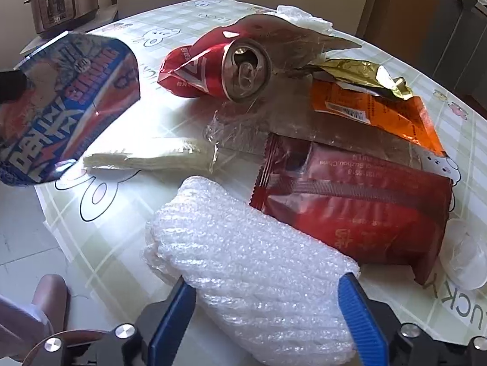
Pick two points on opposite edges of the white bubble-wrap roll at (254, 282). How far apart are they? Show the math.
True span ≈ 5.9 cm
Opposite edges: (226, 333), (287, 224)
Span in the image = √((287 − 226)² + (333 − 224)²) = 125 px
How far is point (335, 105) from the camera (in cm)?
19.6
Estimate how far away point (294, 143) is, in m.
0.190
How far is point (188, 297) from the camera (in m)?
0.102
